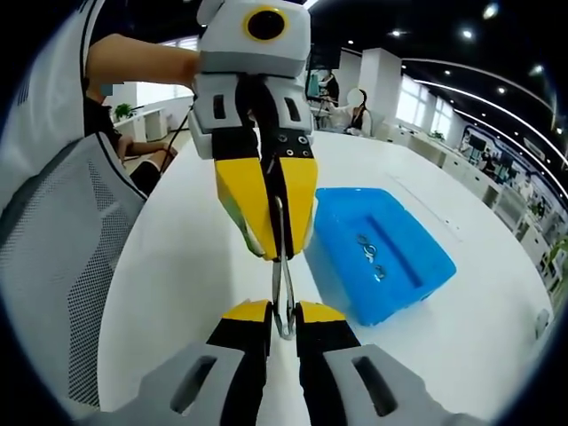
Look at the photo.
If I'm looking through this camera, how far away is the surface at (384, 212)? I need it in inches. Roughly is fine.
10

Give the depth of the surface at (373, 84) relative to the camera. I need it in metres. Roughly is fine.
2.97

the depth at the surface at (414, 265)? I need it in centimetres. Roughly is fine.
20

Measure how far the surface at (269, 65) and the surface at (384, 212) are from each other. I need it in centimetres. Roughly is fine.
25

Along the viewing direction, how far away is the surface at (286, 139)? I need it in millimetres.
97

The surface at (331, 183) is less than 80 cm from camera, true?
Yes

